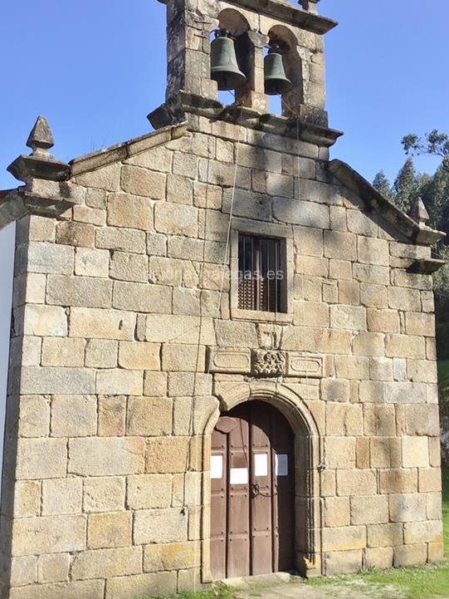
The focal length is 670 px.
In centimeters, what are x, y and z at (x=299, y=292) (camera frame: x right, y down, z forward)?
(90, -8, 813)

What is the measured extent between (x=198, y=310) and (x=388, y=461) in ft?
10.3

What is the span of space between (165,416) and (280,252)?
2.47 m

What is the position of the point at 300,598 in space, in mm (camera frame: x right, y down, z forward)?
(770, 3051, 6994)

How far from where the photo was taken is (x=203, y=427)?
7311 mm

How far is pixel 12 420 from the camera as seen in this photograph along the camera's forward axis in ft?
21.2

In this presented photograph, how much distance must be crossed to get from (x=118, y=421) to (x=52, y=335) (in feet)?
3.63

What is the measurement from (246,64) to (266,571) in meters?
6.21

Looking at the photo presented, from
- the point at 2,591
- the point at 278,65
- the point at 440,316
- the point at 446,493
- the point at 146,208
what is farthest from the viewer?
the point at 440,316

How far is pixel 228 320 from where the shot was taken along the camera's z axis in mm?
7613

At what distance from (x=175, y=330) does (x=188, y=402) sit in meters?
0.79

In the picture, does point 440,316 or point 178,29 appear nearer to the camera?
point 178,29

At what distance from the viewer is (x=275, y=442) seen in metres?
8.02

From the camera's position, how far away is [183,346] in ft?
23.9

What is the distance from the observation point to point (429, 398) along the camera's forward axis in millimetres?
8897

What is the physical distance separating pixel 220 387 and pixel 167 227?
6.12ft

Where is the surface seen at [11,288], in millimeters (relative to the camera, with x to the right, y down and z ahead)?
(-2196, -112, 6875)

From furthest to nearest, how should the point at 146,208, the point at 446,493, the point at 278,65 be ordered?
the point at 446,493
the point at 278,65
the point at 146,208

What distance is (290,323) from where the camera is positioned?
7991 millimetres

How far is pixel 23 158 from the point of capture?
21.5 feet

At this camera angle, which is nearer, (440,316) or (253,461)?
(253,461)

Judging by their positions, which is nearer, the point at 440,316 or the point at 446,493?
the point at 446,493

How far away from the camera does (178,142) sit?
764 cm
